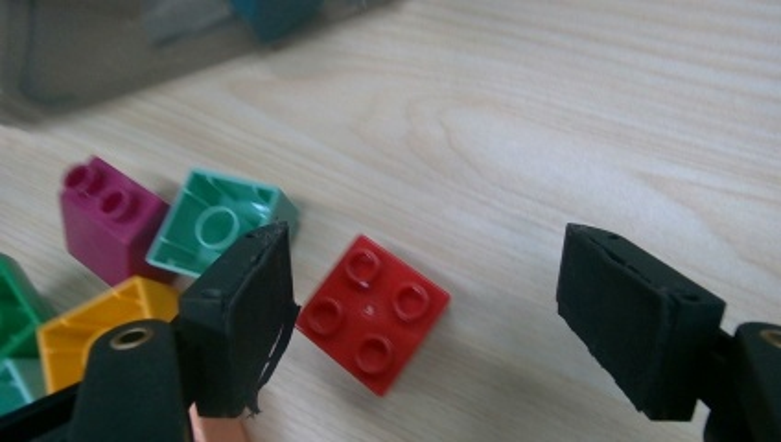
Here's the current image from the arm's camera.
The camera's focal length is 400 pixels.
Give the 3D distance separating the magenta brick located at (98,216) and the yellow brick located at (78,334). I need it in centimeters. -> Approximately 3.6 centimeters.
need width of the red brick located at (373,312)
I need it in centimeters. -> I'd estimate 3.2 centimeters.
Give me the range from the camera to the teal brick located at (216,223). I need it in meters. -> I'd say 0.123 meters.
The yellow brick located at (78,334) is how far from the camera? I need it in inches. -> The depth is 4.6 inches.
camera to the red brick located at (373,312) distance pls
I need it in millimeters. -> It's 111 millimeters away.
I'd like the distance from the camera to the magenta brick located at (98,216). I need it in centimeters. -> 11.5 centimeters.
